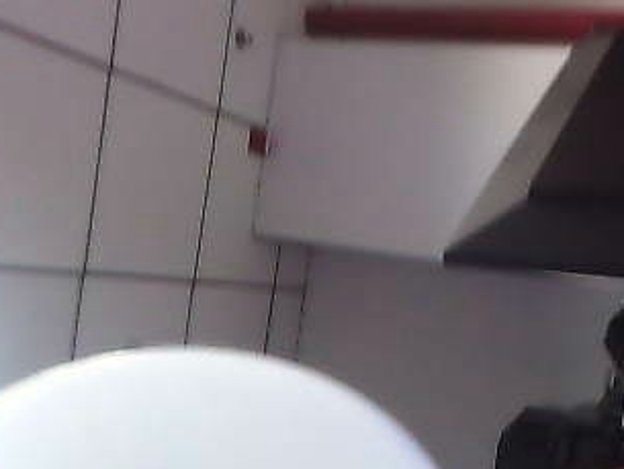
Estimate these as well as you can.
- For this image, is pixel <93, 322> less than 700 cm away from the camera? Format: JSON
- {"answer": true}
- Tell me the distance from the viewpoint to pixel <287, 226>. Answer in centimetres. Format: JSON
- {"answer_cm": 362}
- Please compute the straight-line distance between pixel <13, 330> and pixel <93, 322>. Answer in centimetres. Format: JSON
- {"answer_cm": 36}
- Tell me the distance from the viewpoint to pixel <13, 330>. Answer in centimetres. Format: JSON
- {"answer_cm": 248}
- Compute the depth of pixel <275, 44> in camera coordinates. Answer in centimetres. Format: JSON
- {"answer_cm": 362}
